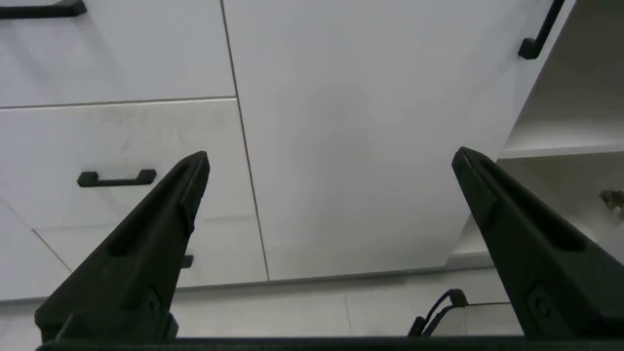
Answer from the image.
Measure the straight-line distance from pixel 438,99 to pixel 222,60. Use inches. 11.0 in
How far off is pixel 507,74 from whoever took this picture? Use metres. 0.412 m
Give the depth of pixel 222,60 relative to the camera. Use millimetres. 366 mm
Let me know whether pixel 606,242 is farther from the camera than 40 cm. yes
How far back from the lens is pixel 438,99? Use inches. 16.7 in
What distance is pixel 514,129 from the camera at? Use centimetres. 57.2 cm
